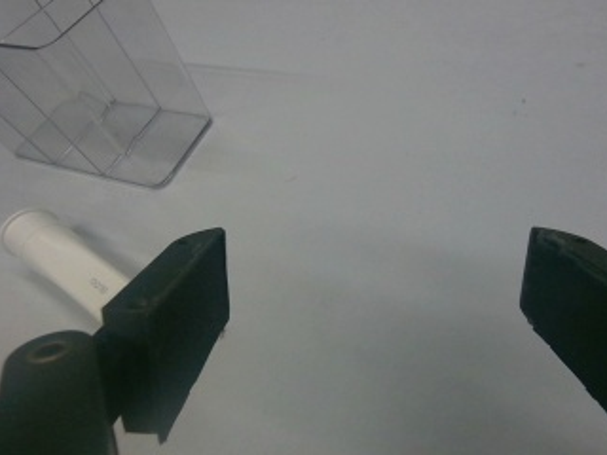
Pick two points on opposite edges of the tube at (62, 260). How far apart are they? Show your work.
Actual size ≈ 2.3 cm
Edges: (48, 278), (81, 237)
Size in pixels = √((81 - 48)² + (278 - 237)²) = 53 px
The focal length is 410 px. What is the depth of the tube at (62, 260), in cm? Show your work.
Depth = focal length · actual size / size in pixels = 410 · 2.3 / 53 = 17.8 cm
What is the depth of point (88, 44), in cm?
16.5
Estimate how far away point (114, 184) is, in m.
0.234
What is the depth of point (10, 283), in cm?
20.6
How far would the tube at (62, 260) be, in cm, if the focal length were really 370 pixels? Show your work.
Depth = focal length · actual size / size in pixels = 370 · 2.3 / 53 = 16.1 cm
